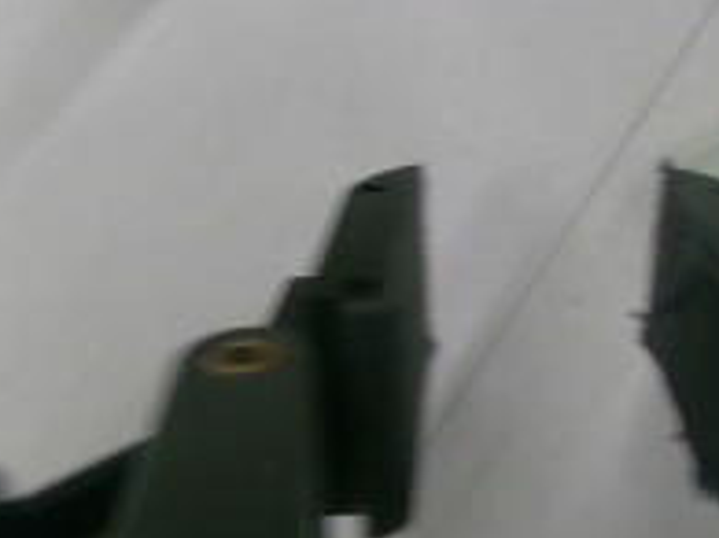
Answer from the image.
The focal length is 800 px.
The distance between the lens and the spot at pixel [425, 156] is 15.3 cm.
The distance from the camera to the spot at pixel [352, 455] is 8.8 cm.
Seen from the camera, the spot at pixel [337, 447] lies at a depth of 8.7 cm.
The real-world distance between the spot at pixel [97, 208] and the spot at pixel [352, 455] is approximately 9.0 cm.
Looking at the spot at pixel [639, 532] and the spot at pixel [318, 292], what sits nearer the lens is the spot at pixel [318, 292].
